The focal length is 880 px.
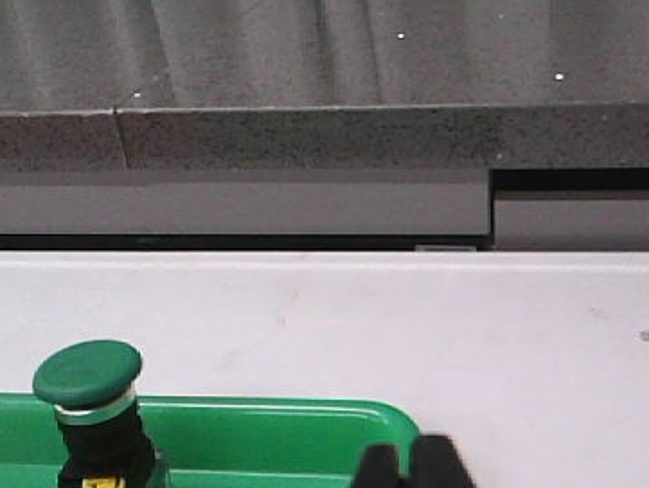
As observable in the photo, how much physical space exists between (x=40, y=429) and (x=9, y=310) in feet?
0.52

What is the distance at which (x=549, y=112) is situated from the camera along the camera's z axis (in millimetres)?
487

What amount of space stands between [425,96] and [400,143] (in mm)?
32

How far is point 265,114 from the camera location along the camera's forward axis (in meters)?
0.53

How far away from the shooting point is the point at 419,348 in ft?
1.51

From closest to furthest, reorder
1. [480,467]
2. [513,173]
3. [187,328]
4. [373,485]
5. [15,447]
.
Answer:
[373,485], [480,467], [15,447], [187,328], [513,173]

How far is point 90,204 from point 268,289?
0.472 feet

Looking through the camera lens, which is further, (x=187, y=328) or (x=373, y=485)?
(x=187, y=328)

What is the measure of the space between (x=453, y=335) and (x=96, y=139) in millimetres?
253

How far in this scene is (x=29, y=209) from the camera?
607mm

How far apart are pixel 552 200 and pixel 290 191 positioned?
164mm

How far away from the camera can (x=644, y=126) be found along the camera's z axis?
478mm

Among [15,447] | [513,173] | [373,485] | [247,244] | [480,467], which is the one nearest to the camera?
[373,485]

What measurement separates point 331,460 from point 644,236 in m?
0.26

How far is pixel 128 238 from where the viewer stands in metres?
0.61

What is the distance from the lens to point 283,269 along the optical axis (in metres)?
0.56

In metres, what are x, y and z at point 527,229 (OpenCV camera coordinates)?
(0.126, -0.009, 0.541)

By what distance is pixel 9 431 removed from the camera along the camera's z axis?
412mm

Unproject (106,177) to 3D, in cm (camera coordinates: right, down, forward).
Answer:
(-13.7, -4.2, 57.8)

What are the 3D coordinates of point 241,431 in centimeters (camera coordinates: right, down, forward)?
(-3.6, 8.1, 38.6)

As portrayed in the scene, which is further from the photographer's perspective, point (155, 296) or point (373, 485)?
point (155, 296)

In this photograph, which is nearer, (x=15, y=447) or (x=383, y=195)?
(x=15, y=447)

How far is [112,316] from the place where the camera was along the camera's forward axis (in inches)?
20.76
